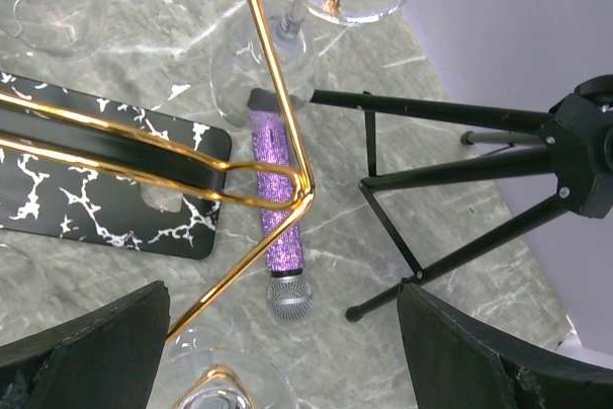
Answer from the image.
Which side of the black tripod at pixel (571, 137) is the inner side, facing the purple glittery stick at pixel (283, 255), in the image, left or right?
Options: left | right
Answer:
left
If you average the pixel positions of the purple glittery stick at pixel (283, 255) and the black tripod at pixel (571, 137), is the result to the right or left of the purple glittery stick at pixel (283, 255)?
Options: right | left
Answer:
right
